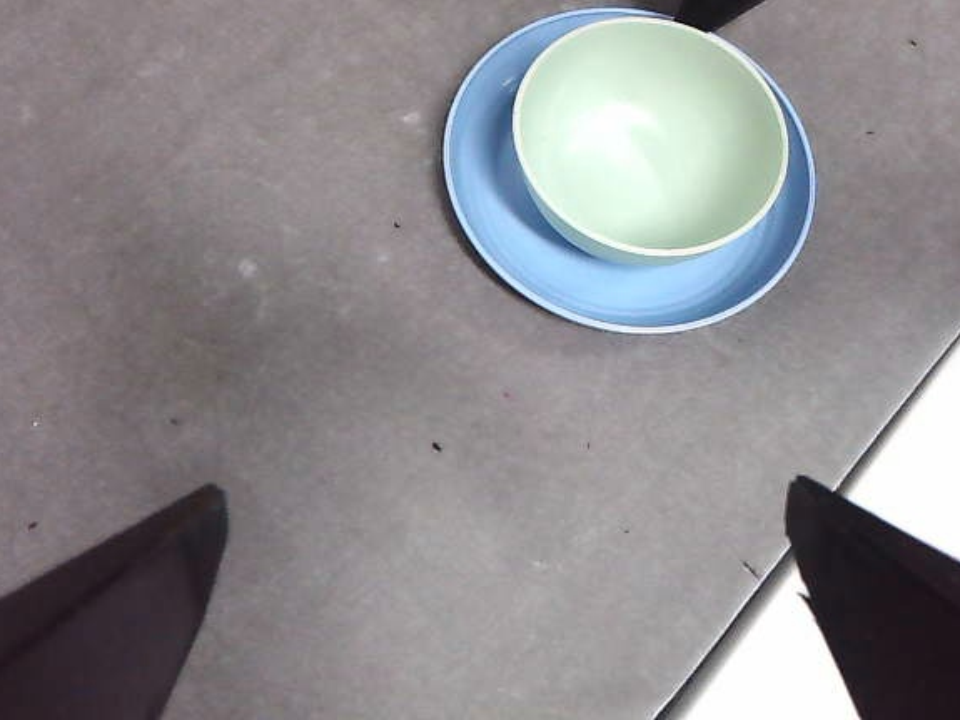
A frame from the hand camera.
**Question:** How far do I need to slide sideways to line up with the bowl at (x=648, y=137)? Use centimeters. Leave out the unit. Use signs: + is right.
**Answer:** 7.7

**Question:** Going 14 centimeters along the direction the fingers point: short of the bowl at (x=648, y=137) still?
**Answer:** yes

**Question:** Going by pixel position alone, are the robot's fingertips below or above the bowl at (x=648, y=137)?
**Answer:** below

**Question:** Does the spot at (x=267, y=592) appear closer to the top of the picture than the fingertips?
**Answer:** no

